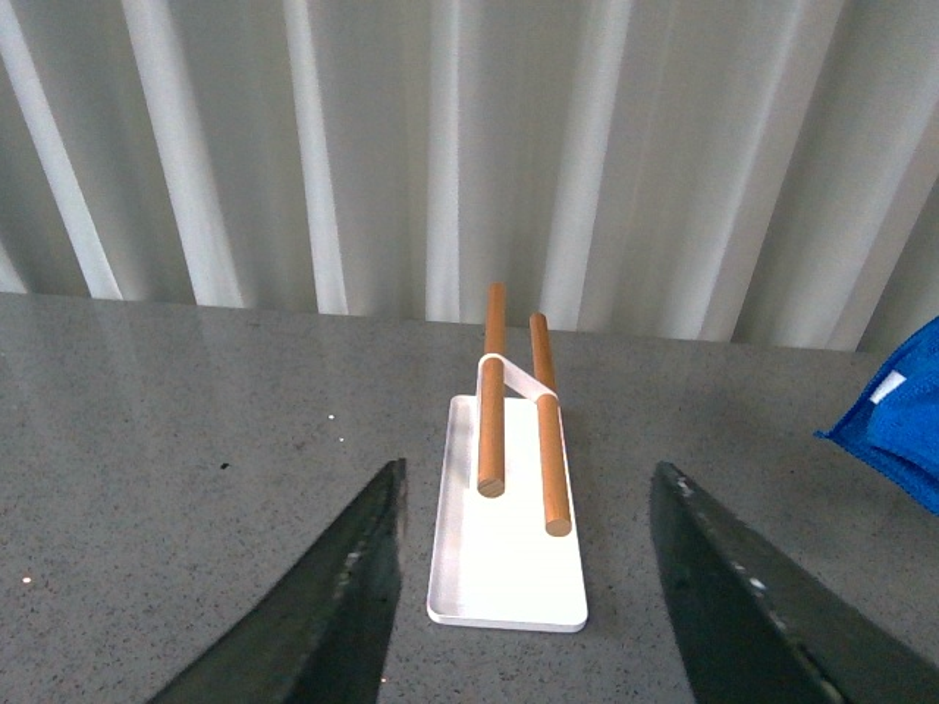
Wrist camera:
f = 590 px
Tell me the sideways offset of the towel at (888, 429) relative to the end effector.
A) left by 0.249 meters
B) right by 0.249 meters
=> B)
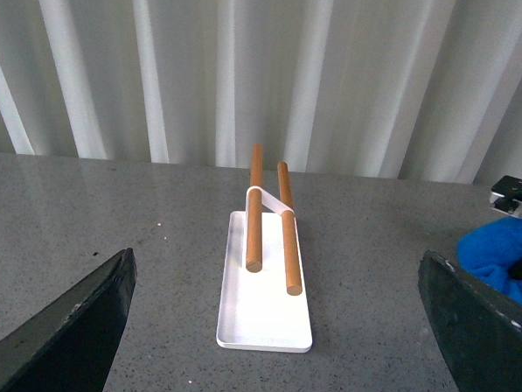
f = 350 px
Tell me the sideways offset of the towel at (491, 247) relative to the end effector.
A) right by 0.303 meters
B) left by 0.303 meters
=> A)
